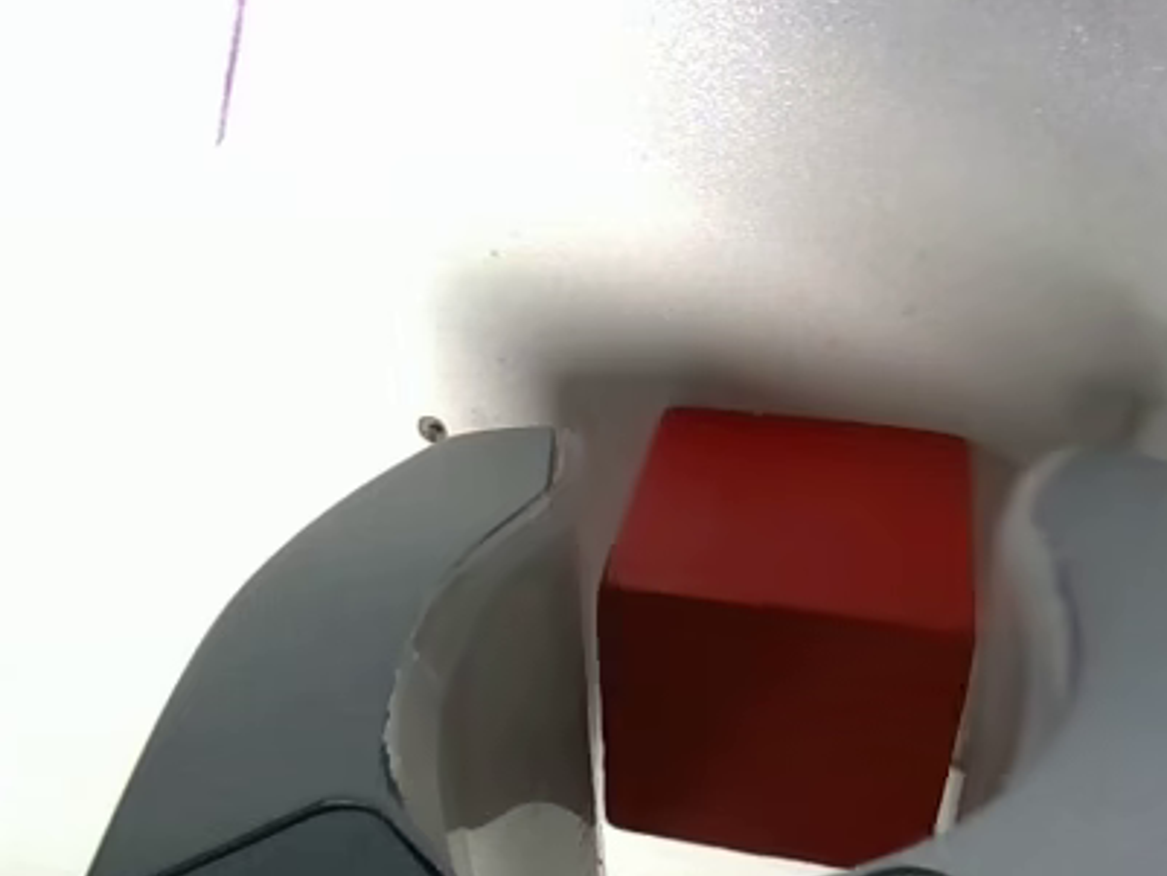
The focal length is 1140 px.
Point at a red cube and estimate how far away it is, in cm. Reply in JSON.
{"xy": [787, 609], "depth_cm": 11.5}
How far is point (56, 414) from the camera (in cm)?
18.3
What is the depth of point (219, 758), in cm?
8.1
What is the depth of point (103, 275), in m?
0.164
